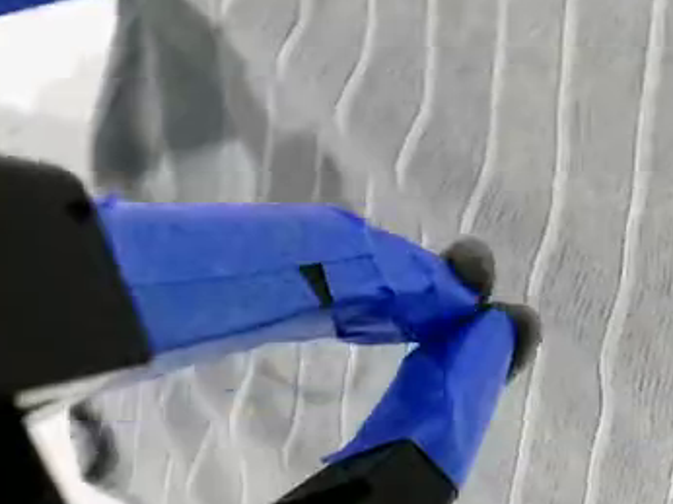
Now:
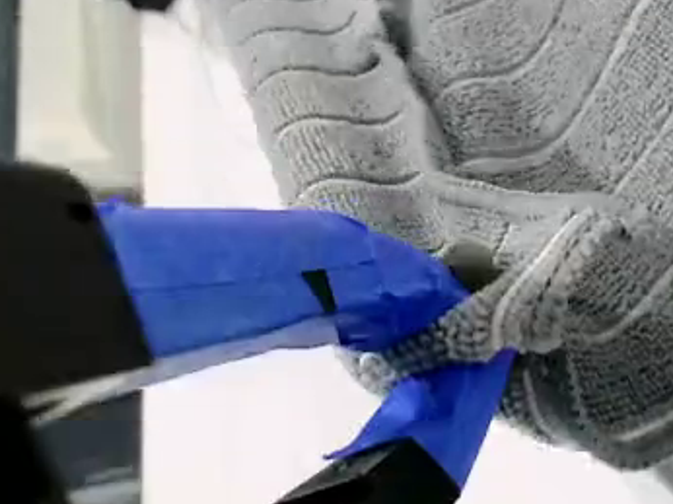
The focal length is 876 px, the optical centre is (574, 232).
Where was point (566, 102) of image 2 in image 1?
hidden
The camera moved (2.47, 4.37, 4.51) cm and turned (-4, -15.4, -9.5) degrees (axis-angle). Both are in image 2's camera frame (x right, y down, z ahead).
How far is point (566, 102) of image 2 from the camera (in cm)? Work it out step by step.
In image 1: hidden, so can't triangulate
Estimated depth ≈ 20.4 cm
